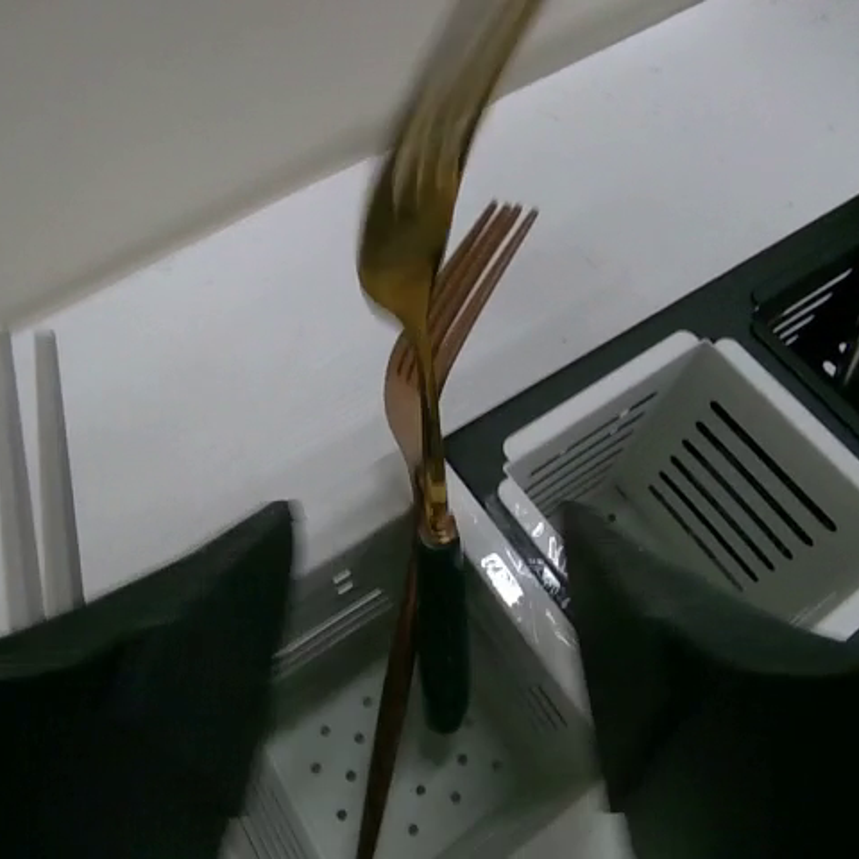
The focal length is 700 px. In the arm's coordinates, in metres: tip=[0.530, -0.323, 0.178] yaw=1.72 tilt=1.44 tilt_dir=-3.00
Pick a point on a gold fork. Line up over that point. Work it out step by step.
Gold fork: at (459, 296)
Where the gripper would land: (422, 533)
Error right in the picture ≈ 0.006 m
Error up in the picture ≈ 0.041 m
Picture right, in the arm's axes = (cos(yaw), sin(yaw)) = (cos(1.72), sin(1.72)) = (-0.149, 0.989)
Picture up, in the arm's axes = (-sin(yaw), cos(yaw)) = (-0.989, -0.149)
Move = error right * picture right + error up * picture up = 0.006 * (-0.149, 0.989) + 0.041 * (-0.989, -0.149) = (-0.041, 0.000) m
Target = tip + move = (0.530, -0.323) + (-0.041, 0.000) = (0.489, -0.323) m
Length of the move = sqrt((-0.041)^2 + 0.000^2) = 0.041 m
Already lined up (within 0.02 m)? 0.041 >= 0.02, so no
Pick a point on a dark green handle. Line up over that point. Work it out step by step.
Dark green handle: at (442, 618)
Where the gripper would land: (422, 533)
Error right in the picture ≈ 0.005 m
Error up in the picture ≈ -0.012 m
Picture right, in the arm's axes = (cos(yaw), sin(yaw)) = (cos(1.72), sin(1.72)) = (-0.149, 0.989)
Picture up, in the arm's axes = (-sin(yaw), cos(yaw)) = (-0.989, -0.149)
Move = error right * picture right + error up * picture up = 0.005 * (-0.149, 0.989) + (-0.012) * (-0.989, -0.149) = (0.011, 0.007) m
Target = tip + move = (0.530, -0.323) + (0.011, 0.007) = (0.541, -0.316) m
Length of the move = sqrt(0.011^2 + 0.007^2) = 0.013 m
Already lined up (within 0.02 m)? 0.013 < 0.02, so yes
